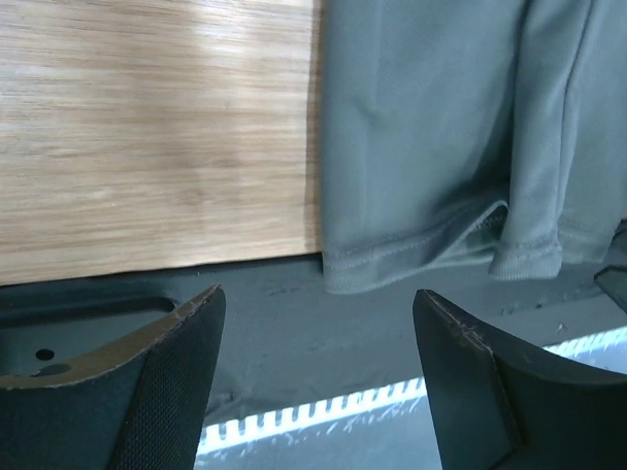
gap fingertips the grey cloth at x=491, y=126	0.11 metres
